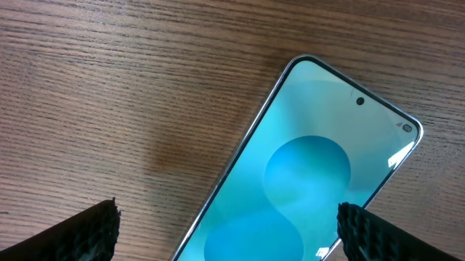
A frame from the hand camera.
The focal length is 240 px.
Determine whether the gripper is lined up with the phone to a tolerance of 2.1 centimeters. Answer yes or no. No
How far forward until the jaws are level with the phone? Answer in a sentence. The phone is 3.0 centimeters ahead.
